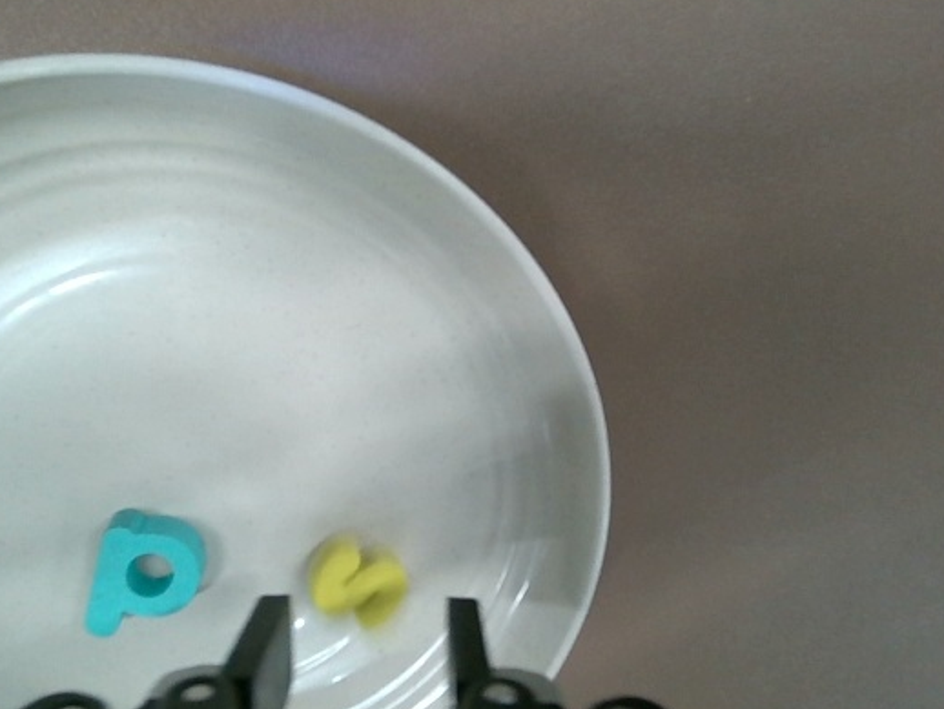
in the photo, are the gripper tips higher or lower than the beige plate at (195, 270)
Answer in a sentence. The gripper tips are lower in the photo.
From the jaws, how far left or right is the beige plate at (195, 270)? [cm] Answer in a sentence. Seen from the wrist camera, the beige plate at (195, 270) is offset from the fingertips by 3.7 centimetres left.
